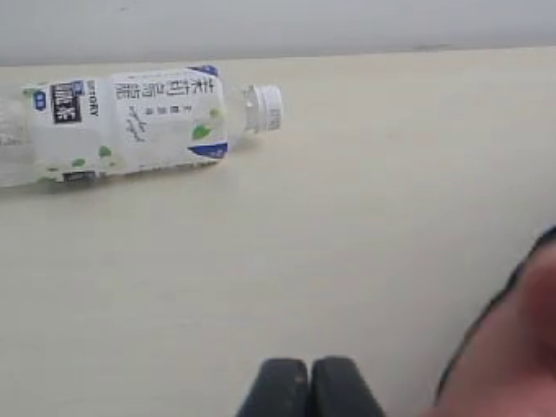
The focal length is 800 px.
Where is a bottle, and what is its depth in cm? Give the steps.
Position in the image: (120, 125)
Edge pixels: (103, 77), (113, 174)
Size in pixels = √((113 - 103)² + (174 - 77)²) = 98 px
Real size ≈ 6.1 cm
Distance = focal length · real size / size in pixels = 800 · 6.1 / 98 = 49.8 cm
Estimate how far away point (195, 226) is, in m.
0.48
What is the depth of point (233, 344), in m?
0.40
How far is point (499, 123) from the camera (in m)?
0.58
